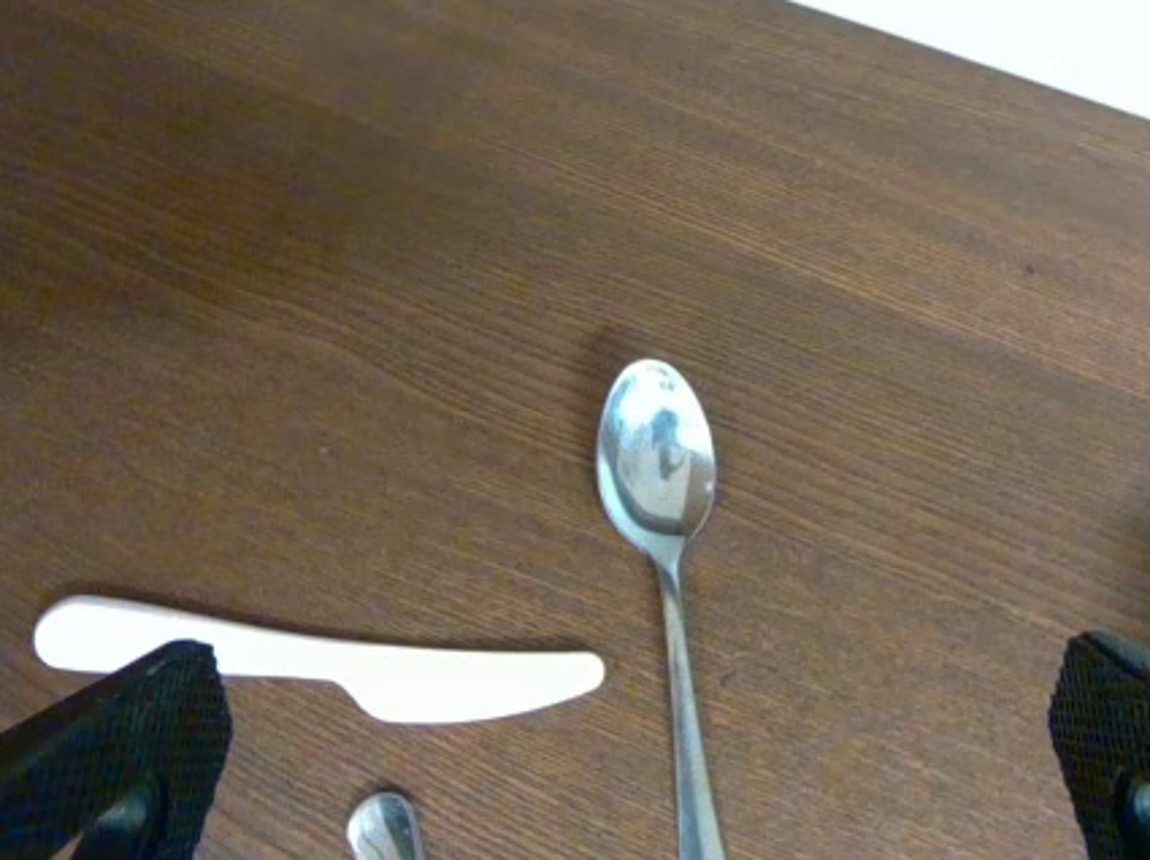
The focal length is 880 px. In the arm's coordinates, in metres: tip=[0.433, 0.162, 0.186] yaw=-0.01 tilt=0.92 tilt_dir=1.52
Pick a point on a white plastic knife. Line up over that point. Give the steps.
White plastic knife: at (320, 666)
Spot straight below the gripper: (605, 770)
Error right in the picture ≈ -0.091 m
Error up in the picture ≈ 0.029 m
Picture right, in the arm's axes = (cos(yaw), sin(yaw)) = (cos(-0.01), sin(-0.01)) = (1.000, -0.010)
Picture up, in the arm's axes = (-sin(yaw), cos(yaw)) = (0.010, 1.000)
Move = error right × picture right + error up × picture up = -0.091 × (1.000, -0.010) + 0.029 × (0.010, 1.000) = (-0.091, 0.030) m
Target = tip + move = (0.433, 0.162) + (-0.091, 0.030) = (0.342, 0.192) m
Distance to move = √((-0.091)² + 0.030²) = 0.096 m
Lined up to begin with (within 0.02 m)? 0.096 ≥ 0.02, so no
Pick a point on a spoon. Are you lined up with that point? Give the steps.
Spoon: at (658, 471)
Spot straight below the gripper: (605, 770)
Error right in the picture ≈ 0.014 m
Error up in the picture ≈ 0.091 m
Picture right, in the arm's axes = (cos(yaw), sin(yaw)) = (cos(-0.01), sin(-0.01)) = (1.000, -0.010)
Picture up, in the arm's axes = (-sin(yaw), cos(yaw)) = (0.010, 1.000)
Move = error right × picture right + error up × picture up = 0.014 × (1.000, -0.010) + 0.091 × (0.010, 1.000) = (0.015, 0.091) m
Target = tip + move = (0.433, 0.162) + (0.015, 0.091) = (0.448, 0.253) m
Distance to move = √(0.015² + 0.091²) = 0.092 m
Lined up (within 0.02 m)? 0.092 ≥ 0.02, so no
